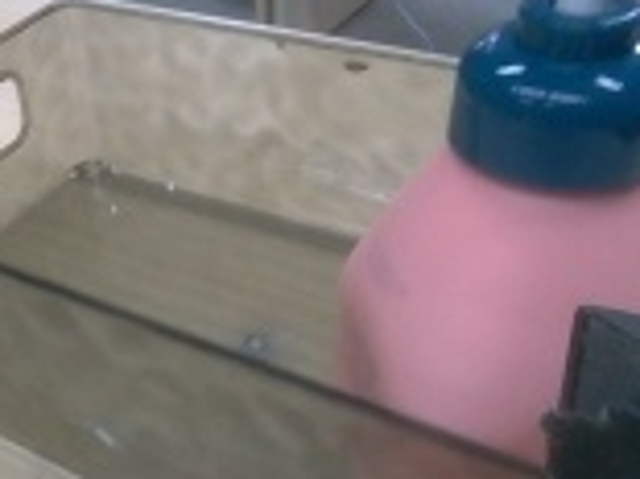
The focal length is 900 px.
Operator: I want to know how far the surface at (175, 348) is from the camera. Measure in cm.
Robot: 20 cm.
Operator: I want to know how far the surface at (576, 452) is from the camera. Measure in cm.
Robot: 10 cm.
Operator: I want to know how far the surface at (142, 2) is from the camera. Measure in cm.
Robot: 222 cm.
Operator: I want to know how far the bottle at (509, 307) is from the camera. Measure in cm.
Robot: 17 cm.
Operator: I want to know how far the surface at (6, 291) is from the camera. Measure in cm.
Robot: 21 cm.
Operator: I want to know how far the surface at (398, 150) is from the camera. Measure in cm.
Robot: 33 cm.
